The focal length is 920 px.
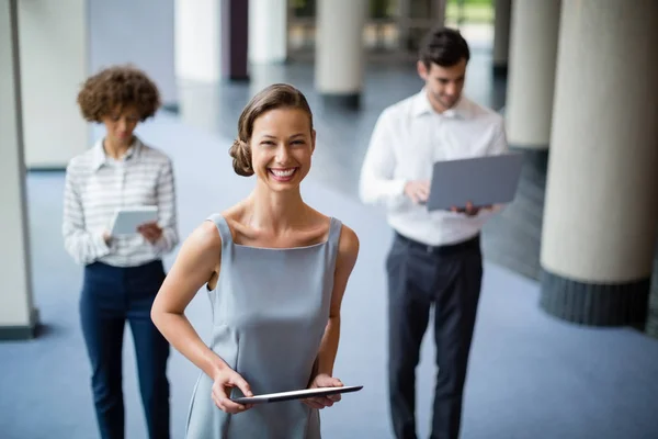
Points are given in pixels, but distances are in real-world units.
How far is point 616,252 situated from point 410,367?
111 inches

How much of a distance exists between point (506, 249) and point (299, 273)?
662 cm

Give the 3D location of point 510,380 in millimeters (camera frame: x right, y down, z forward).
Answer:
(1139, 1008, 5754)

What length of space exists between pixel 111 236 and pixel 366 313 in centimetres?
327

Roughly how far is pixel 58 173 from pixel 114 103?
819cm

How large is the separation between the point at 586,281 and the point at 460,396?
2663mm

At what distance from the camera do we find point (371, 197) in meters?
4.29

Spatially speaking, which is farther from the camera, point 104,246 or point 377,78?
point 377,78

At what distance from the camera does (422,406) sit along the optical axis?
5.37 meters

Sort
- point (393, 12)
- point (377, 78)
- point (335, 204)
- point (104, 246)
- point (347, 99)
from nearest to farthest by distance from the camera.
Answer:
point (104, 246) < point (335, 204) < point (347, 99) < point (377, 78) < point (393, 12)

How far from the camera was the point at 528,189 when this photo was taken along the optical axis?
37.8 feet

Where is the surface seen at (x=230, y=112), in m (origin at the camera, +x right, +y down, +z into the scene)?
(-1.85, -2.01, 17.25)

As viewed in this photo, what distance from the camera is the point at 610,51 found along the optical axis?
248 inches

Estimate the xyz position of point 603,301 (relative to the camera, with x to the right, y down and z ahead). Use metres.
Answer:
(2.01, 0.60, 6.71)

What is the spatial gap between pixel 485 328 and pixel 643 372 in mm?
1151

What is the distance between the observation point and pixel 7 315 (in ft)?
20.0

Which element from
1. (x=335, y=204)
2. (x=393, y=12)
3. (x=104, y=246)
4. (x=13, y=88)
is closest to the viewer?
(x=104, y=246)

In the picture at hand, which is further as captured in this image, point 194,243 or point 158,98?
point 158,98

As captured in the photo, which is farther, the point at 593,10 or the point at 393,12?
the point at 393,12

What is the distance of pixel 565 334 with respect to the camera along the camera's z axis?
657 cm

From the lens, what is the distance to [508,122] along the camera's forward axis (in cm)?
1418

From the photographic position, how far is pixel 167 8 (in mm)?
16094

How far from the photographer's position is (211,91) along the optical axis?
20.5 m
